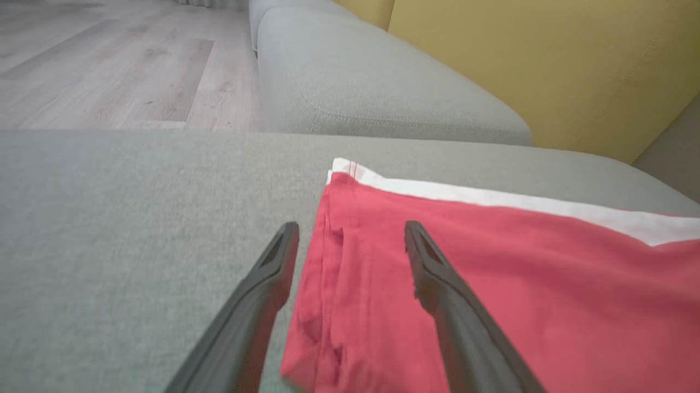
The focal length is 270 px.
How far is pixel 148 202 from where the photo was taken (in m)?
0.16

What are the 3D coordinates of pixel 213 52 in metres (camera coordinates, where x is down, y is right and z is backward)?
(-0.946, -0.829, -1.574)

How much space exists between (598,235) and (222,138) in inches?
11.61

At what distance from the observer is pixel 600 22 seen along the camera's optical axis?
1.669ft

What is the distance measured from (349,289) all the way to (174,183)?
138 mm

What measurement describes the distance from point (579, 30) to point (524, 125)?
22.1cm

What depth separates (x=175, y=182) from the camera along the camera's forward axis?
175mm

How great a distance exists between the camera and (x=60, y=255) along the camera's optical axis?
0.12 m

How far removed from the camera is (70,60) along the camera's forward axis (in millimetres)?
1128

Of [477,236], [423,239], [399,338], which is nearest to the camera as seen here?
[423,239]

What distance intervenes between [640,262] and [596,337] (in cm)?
8.3

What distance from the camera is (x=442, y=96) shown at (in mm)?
540

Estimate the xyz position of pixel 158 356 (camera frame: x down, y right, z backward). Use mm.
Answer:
(57, -74, -99)

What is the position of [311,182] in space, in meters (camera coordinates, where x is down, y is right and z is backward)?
(-0.020, -0.029, -0.200)

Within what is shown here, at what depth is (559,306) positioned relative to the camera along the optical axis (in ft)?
0.45

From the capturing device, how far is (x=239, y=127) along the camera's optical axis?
0.99 meters

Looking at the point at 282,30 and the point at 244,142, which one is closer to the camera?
the point at 244,142

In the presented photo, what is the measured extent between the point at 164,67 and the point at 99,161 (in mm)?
1463

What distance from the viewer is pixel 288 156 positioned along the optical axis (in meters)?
0.23

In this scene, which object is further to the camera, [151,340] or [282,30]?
[282,30]

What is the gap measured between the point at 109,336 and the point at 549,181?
0.37 metres

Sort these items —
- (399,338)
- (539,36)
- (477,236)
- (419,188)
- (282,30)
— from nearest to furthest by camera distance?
(399,338), (477,236), (419,188), (539,36), (282,30)

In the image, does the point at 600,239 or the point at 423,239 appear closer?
the point at 423,239
